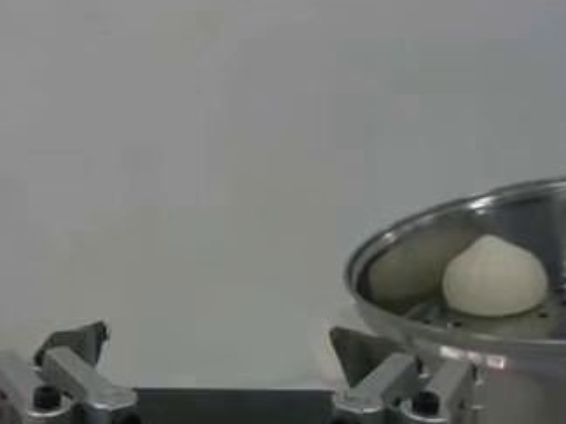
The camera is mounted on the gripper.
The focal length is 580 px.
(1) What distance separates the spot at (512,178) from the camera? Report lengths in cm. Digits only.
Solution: 69.5
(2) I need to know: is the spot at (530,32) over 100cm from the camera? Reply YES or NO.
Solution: NO
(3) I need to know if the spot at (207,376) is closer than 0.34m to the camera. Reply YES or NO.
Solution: NO
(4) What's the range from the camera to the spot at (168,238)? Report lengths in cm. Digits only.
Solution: 68.2
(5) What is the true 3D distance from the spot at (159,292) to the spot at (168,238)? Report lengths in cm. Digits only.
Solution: 6.9
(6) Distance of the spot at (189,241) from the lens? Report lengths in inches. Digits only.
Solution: 26.9
